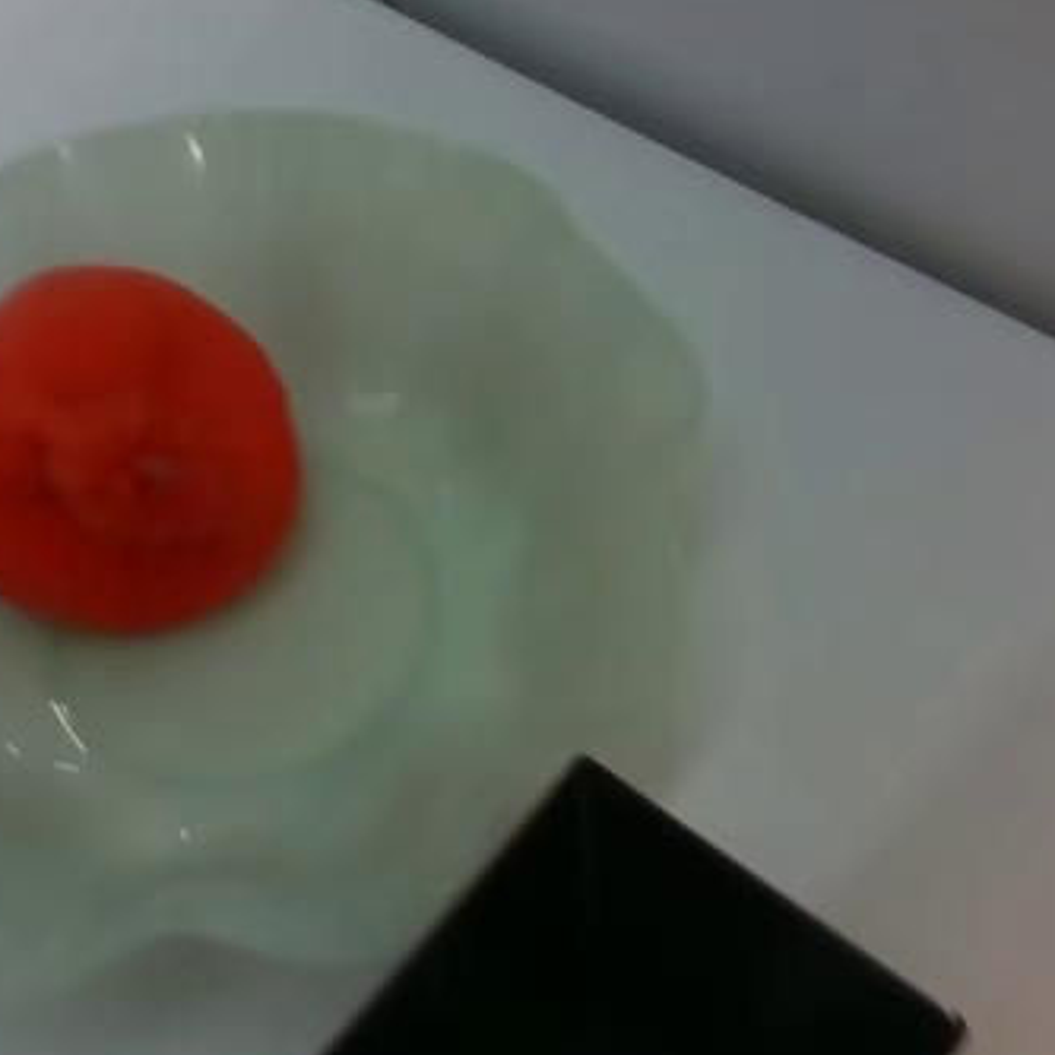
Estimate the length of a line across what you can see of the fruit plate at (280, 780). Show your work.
True size ~ 19.4 cm
Opposite edges: (199, 115), (199, 933)
Size in pixels = 933 - 115 = 818 px
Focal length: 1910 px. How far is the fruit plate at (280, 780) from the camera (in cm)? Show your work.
Depth = focal length * true size / size in pixels = 1910 * 19.4 / 818 = 45.3 cm
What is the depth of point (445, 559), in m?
0.45
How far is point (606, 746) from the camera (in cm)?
42.2
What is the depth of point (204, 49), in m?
0.55
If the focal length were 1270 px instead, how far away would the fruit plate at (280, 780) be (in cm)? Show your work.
Depth = focal length * true size / size in pixels = 1270 * 19.4 / 818 = 30.1 cm
